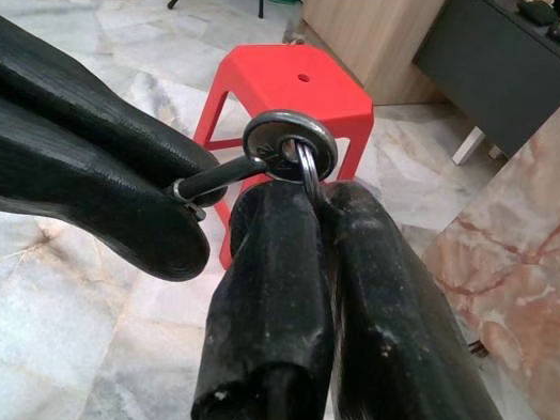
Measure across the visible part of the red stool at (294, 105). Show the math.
Physical span: about 35.4 cm
Endpoints: (211, 87), (372, 123)
Span in the image = sqrt((372 - 211)^2 + (123 - 87)^2) = 165 px
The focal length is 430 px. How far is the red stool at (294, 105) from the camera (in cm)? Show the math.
Distance from the camera = focal length * physical span / span in the image = 430 * 35.4 / 165 = 92.3 cm
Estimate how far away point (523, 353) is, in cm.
76.9
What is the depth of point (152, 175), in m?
0.10
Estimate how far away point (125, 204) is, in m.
0.09
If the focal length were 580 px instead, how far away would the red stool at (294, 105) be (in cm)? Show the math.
Distance from the camera = focal length * physical span / span in the image = 580 * 35.4 / 165 = 124.4 cm
